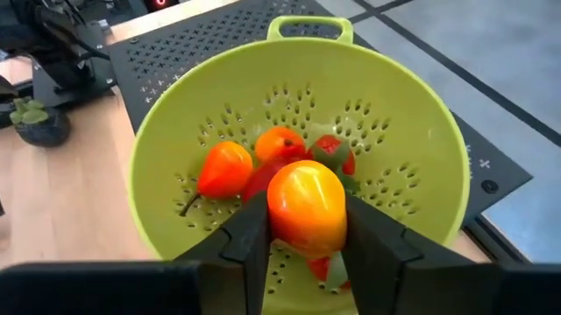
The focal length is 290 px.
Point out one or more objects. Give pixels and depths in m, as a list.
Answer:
- orange-yellow fruit (306, 207): 0.086 m
- green colander (298, 150): 0.168 m

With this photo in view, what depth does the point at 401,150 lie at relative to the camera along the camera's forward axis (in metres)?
0.16

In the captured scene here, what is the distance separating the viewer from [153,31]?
12.11 inches

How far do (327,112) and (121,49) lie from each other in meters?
0.23

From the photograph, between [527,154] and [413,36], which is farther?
[413,36]

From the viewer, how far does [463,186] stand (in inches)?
4.41

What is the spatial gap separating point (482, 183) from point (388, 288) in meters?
0.17

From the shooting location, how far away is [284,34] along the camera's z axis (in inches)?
11.50

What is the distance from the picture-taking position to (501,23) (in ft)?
6.07

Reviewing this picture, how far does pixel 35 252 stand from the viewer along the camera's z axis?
33.9 centimetres

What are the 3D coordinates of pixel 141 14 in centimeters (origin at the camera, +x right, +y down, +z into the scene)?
(-91.8, -95.0, 188.7)

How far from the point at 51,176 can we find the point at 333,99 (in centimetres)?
41.9

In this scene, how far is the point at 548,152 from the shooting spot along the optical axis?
4.267 ft

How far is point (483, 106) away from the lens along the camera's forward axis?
58.02 inches

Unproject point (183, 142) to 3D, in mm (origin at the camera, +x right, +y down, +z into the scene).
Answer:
(-55, -8, 165)

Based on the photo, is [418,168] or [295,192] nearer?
[295,192]

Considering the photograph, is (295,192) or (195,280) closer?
(195,280)

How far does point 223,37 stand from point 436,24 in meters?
2.08
